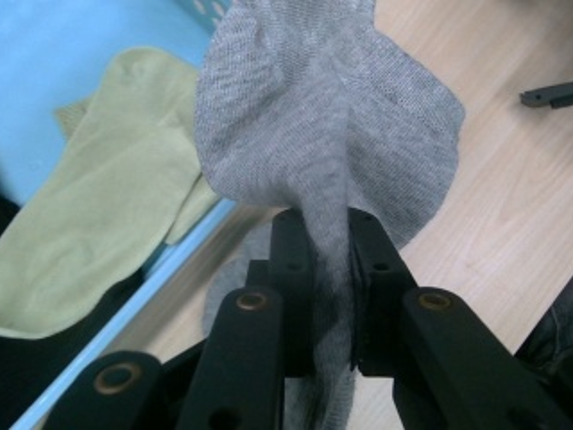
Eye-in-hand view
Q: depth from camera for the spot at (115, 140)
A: approx. 23.0cm
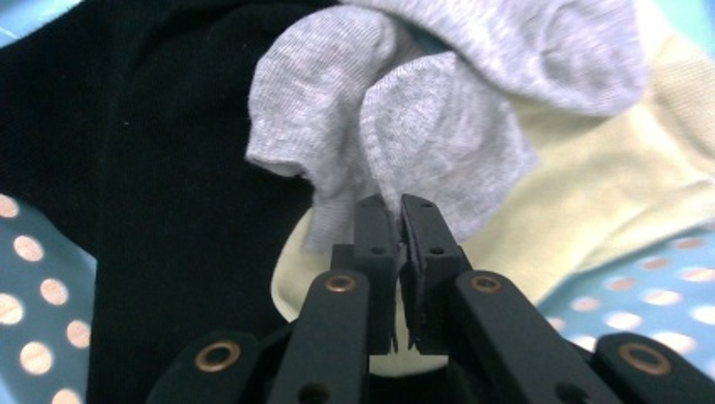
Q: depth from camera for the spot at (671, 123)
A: approx. 13.1cm
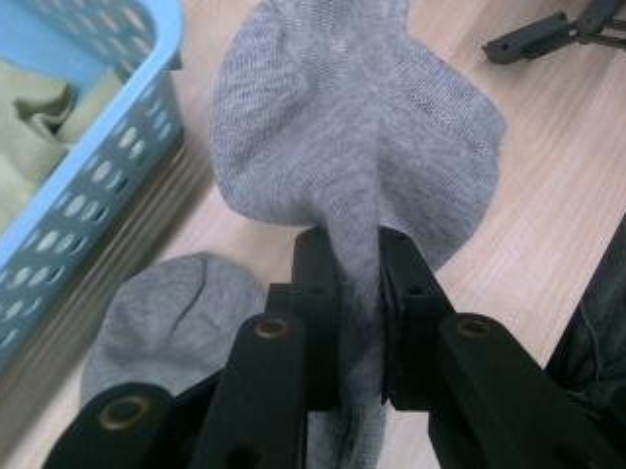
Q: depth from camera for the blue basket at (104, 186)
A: approx. 15.8cm
